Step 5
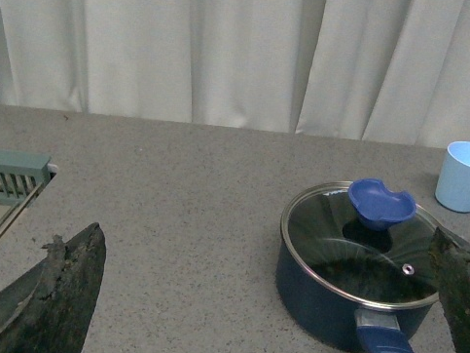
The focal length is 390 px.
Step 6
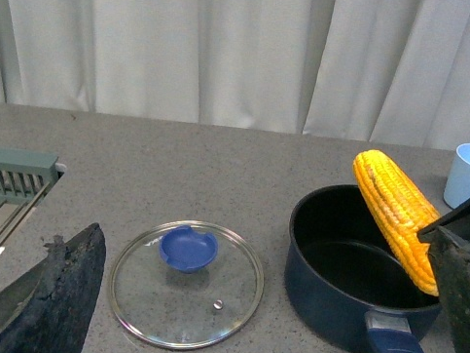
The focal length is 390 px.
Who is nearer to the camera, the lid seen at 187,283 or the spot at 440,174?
Of the lid seen at 187,283 and the spot at 440,174, nearest the camera position is the lid seen at 187,283.
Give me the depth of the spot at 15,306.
The distance from the camera to the spot at 15,306 is 68 mm.
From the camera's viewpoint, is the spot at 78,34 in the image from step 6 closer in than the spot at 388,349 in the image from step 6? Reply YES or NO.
NO
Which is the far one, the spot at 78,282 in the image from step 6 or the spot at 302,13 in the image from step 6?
Of the spot at 78,282 in the image from step 6 and the spot at 302,13 in the image from step 6, the camera is farther from the spot at 302,13 in the image from step 6.
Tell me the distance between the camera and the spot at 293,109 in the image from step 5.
Relative to the camera, the spot at 293,109 in the image from step 5 sits at a depth of 708 mm.
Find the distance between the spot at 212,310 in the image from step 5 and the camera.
The spot at 212,310 in the image from step 5 is at a depth of 401 mm.
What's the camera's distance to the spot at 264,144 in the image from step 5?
From where the picture was taken, the spot at 264,144 in the image from step 5 is about 692 mm away.
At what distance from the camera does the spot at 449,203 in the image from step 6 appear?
From the lens, the spot at 449,203 in the image from step 6 is about 584 mm away.
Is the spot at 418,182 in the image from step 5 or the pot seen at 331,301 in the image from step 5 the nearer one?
Of the spot at 418,182 in the image from step 5 and the pot seen at 331,301 in the image from step 5, the lower depth value goes to the pot seen at 331,301 in the image from step 5.
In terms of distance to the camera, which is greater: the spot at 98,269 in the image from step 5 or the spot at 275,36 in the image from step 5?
Depth comparison of the spot at 98,269 in the image from step 5 and the spot at 275,36 in the image from step 5: the farther is the spot at 275,36 in the image from step 5.
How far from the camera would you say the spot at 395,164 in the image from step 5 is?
The depth of the spot at 395,164 in the image from step 5 is 670 mm.
